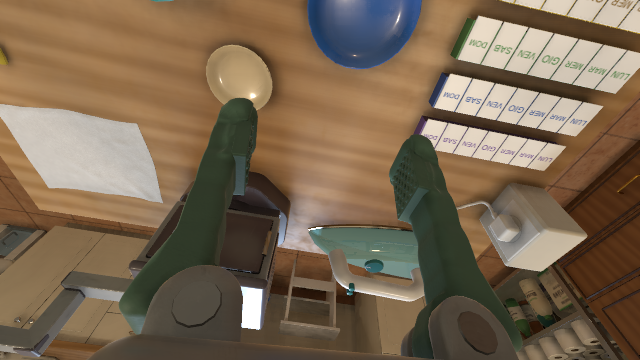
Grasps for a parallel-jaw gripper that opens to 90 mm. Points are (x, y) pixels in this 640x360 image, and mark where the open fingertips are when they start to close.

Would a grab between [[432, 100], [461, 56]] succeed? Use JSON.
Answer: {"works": false, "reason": "finger_hits_object"}

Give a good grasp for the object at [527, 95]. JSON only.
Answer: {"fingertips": [[496, 122], [527, 78]]}

